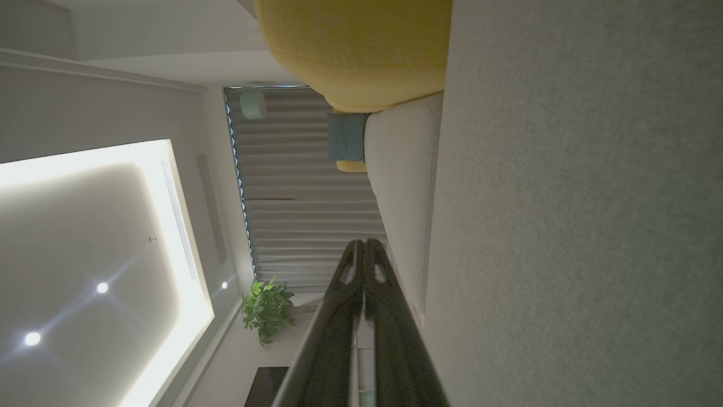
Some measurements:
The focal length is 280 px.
The spot at pixel (x=260, y=202) is how far from the camera? Report lengths in m. Tell me briefly.
Estimated at 3.9 m.

How far is the spot at pixel (x=240, y=260) from where the picture was taken? Report lengths in m. Tell me briefly.
4.2 m, roughly.

Depth to the spot at pixel (x=210, y=307), please. Report lengths in m. Tell me briefly.
I'd say 3.4 m.

